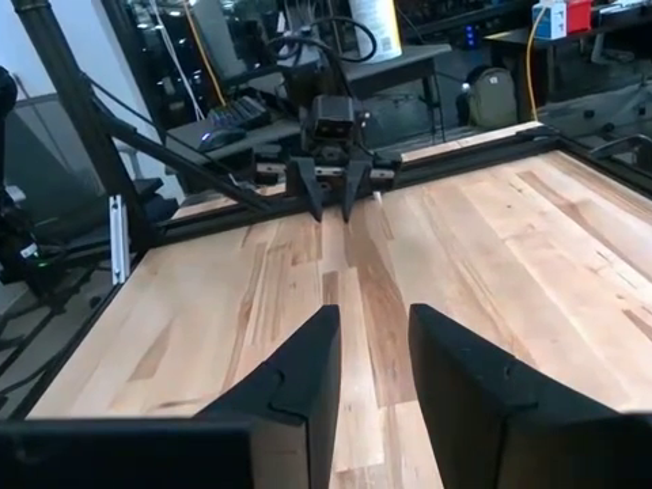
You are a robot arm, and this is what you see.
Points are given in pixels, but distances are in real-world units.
how far apart the spot at <524, 87> and the spot at <459, 400>
Answer: around 138.4 inches
The spot at <33, 344> to the spot at <621, 304>, how far?
Answer: around 115.8 inches
how far between the spot at <63, 91> and the spot at <624, 212>
Answer: around 31.7 inches
Estimate the camera's range to the spot at <459, 400>.
Answer: around 2.9 inches
Can you tell how far the spot at <621, 304> is from the camera?
Answer: around 15.1 inches
Report the depth value at the spot at <63, 91>.
Answer: around 27.0 inches
Which of the spot at <624, 212> and the spot at <33, 344> is at the front, depth-wise?
Answer: the spot at <624, 212>
Can you tell me which is farther away, the spot at <524, 87> or the spot at <75, 208>?
Answer: the spot at <524, 87>
